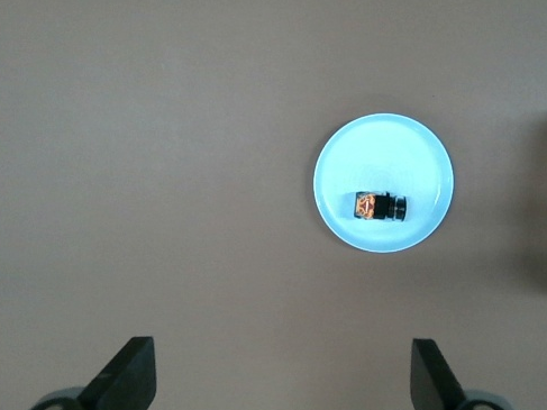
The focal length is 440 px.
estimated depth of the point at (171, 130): 61 cm
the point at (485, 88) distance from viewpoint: 56 cm
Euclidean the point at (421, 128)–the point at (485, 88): 11 cm
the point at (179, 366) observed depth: 65 cm
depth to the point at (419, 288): 60 cm
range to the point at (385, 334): 61 cm
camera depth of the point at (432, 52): 56 cm
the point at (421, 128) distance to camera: 56 cm
